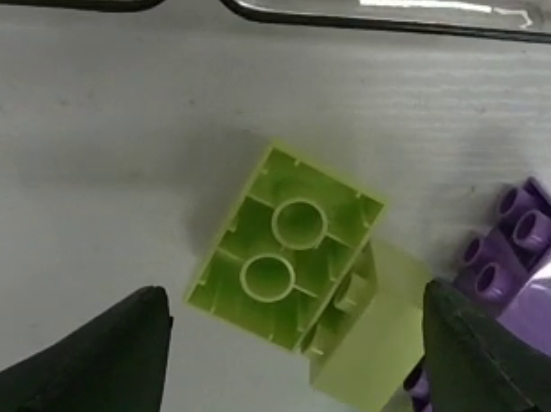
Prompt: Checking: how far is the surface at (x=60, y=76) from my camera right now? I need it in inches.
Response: 7.0 inches

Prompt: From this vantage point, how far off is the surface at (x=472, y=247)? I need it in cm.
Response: 18.6 centimeters

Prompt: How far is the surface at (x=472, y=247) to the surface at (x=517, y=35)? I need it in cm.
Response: 5.5 centimeters

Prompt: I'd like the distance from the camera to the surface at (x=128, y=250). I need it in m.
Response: 0.195 meters

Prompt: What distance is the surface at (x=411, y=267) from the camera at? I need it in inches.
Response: 7.4 inches

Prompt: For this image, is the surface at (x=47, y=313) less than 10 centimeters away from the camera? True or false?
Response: False

